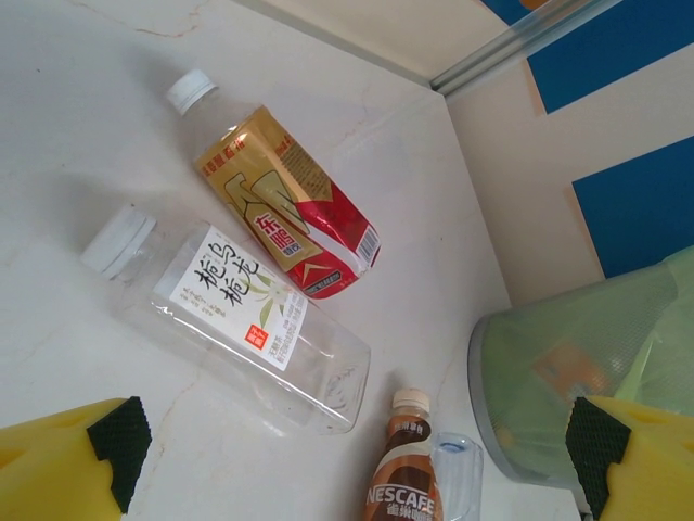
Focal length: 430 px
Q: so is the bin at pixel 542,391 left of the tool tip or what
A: no
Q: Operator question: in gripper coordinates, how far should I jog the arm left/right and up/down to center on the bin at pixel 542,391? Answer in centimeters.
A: To line the gripper up with the bin at pixel 542,391 in its own frame, it should move 20.7 centimeters to the right and 25.4 centimeters down.
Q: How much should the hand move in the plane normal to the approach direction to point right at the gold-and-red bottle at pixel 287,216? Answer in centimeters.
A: In gripper coordinates, pointing the fingers straight at the gold-and-red bottle at pixel 287,216 calls for a shift of 4.4 centimeters to the left and 2.8 centimeters down.
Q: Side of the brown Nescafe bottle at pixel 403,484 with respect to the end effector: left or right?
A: Pretty sure it's right.
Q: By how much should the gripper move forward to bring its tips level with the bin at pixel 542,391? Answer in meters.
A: Around 0.283 meters forward.
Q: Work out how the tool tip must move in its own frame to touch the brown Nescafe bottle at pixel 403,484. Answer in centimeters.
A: The gripper should go 3.8 centimeters to the right, 20.9 centimeters down and 13.8 centimeters forward.
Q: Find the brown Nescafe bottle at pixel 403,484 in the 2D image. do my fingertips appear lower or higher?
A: The fingertips are higher in the 2D image.
